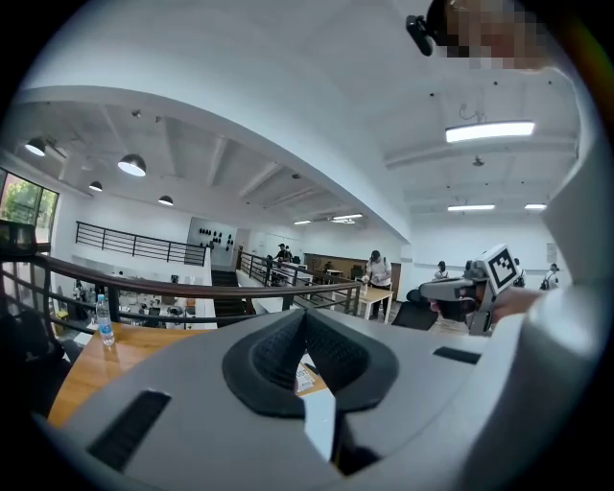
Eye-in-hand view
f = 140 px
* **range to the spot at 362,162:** 2.07 metres
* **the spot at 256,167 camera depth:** 3.99 metres
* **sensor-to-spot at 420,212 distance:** 4.28 metres
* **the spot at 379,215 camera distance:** 2.40 metres
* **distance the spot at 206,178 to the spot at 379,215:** 5.89 metres
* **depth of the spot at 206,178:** 4.67 metres
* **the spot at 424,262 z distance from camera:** 4.17 metres
